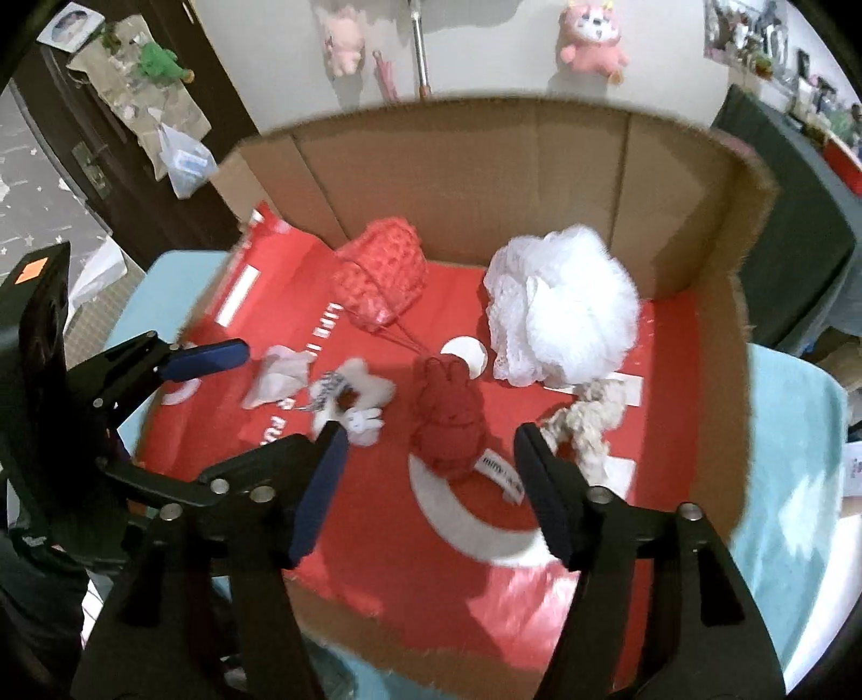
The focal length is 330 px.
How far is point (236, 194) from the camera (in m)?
0.226
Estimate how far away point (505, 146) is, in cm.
15.3
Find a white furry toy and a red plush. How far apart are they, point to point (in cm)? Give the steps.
White furry toy: at (564, 307), depth ≈ 15.2 cm
Red plush: at (450, 438), depth ≈ 16.5 cm
Offset across the image ≈ 8.6 cm
Depth offset = 16.5 - 15.2 = 1.3 cm
Distance = sqrt(offset across the image^2 + depth offset^2) = sqrt(8.6^2 + 1.3^2) = 8.7 cm
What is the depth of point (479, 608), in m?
0.138
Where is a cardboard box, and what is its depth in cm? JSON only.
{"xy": [678, 200], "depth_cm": 13.0}
